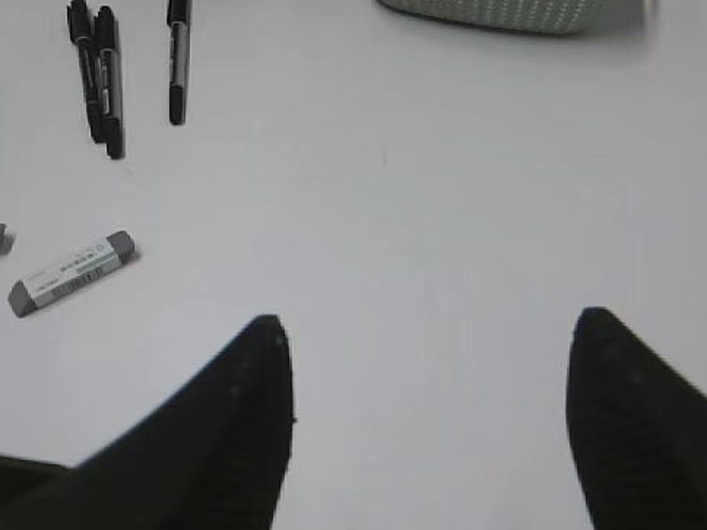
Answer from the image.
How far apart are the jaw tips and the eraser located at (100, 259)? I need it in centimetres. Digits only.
30
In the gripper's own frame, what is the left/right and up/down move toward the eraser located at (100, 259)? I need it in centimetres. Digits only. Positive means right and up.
-17, -10
